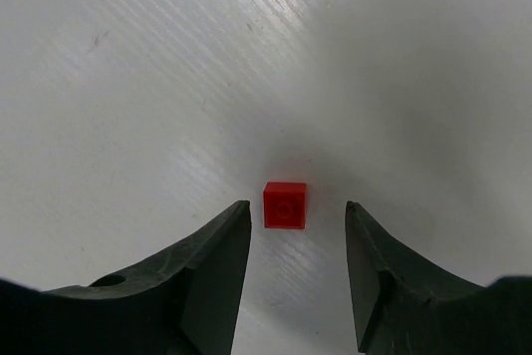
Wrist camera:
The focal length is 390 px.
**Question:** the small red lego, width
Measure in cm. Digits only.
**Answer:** 1.6

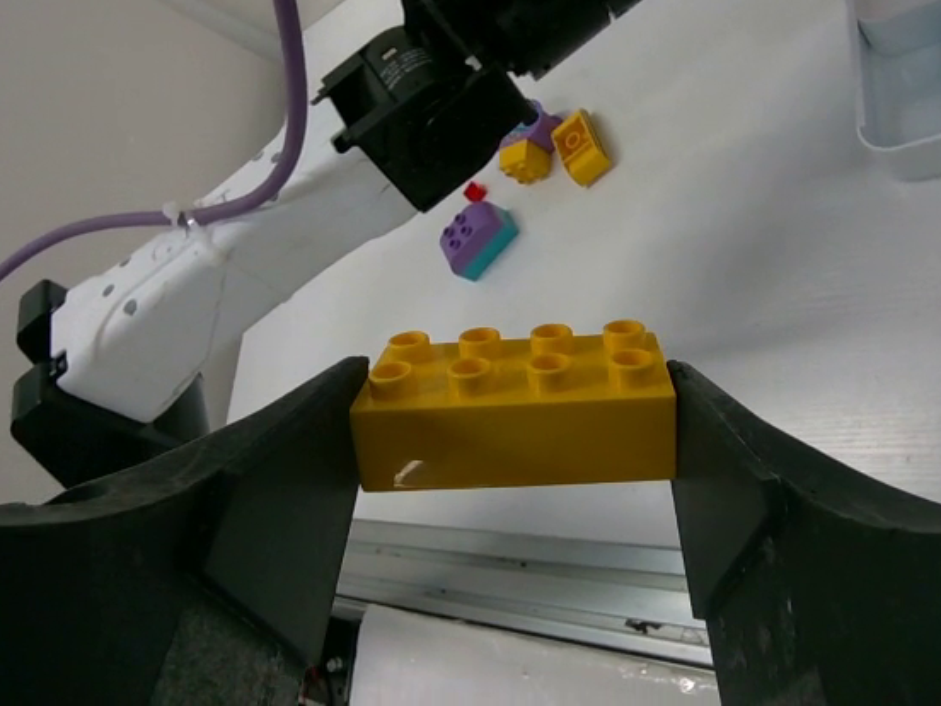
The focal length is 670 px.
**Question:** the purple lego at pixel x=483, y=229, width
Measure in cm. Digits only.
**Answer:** 6.3

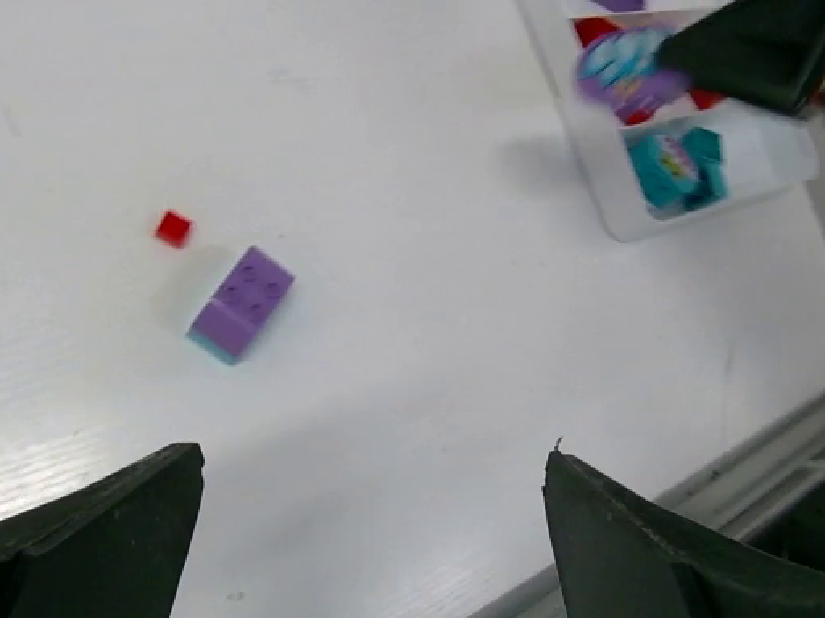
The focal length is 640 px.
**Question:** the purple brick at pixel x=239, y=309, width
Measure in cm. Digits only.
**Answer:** 3.1

